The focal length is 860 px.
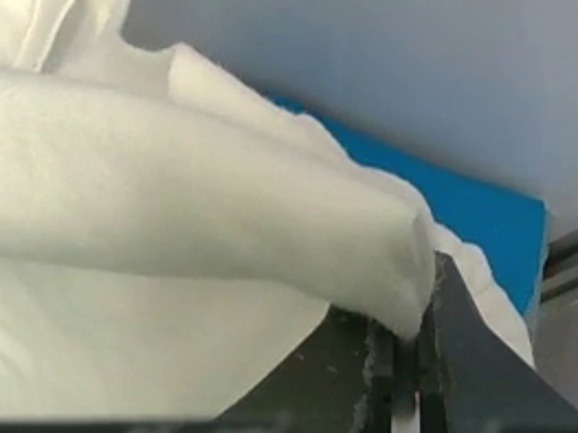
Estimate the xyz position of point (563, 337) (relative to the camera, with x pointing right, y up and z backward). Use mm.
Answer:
(185, -82, -568)

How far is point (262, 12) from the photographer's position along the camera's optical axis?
44.7cm

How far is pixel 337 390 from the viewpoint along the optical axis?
0.089m

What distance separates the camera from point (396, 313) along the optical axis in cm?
11.4

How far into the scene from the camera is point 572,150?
46.0cm

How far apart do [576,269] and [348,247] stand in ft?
1.444

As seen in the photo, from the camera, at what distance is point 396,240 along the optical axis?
0.124 meters

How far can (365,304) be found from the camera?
0.118 m

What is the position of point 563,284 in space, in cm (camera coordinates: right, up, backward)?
(18.2, -4.6, -55.6)

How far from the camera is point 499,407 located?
82 mm

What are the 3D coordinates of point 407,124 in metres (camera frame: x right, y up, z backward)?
(0.069, 0.054, -0.495)

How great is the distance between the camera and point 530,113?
0.444 metres

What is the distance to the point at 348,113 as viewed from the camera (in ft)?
1.664
